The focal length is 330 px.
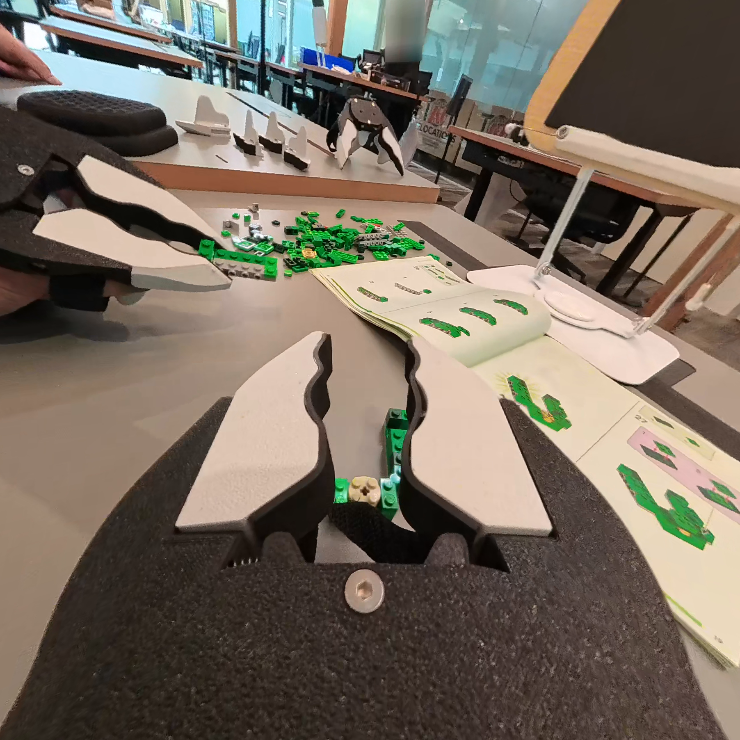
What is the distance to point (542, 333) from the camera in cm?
34.1

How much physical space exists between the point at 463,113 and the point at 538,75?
44.23 inches

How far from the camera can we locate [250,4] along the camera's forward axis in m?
4.67

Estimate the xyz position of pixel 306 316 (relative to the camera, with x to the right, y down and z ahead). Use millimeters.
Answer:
(-56, -48, 291)

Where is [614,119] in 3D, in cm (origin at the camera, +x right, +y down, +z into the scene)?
(23.6, -24.2, 31.5)

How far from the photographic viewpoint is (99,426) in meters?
0.17

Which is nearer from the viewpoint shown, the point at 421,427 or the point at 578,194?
the point at 421,427

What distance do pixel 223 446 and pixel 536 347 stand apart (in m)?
0.32

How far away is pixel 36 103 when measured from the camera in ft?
1.24

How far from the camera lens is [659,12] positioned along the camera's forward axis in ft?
0.96

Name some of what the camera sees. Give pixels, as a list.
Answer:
- green L-shaped assembly (393, 442)

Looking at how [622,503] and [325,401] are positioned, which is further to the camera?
[622,503]

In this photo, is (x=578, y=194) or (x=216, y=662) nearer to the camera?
(x=216, y=662)

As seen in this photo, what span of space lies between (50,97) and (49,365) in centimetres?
44.0

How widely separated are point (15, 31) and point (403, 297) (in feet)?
9.64

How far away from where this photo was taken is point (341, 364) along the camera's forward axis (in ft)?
0.83

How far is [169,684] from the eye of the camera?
4.2 centimetres

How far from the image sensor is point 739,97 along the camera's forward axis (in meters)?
0.26
